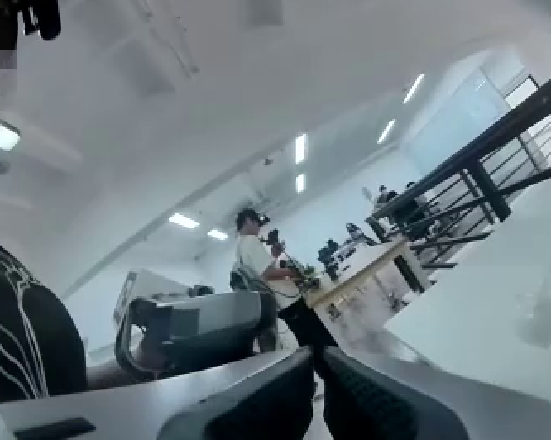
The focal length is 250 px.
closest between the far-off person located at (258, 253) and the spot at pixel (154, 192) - the far-off person located at (258, 253)
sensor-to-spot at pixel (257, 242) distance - 2.07 m
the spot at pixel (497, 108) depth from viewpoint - 3.67 m
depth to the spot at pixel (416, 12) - 2.91 m
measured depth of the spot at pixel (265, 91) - 2.87 m
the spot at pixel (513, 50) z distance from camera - 3.00 m
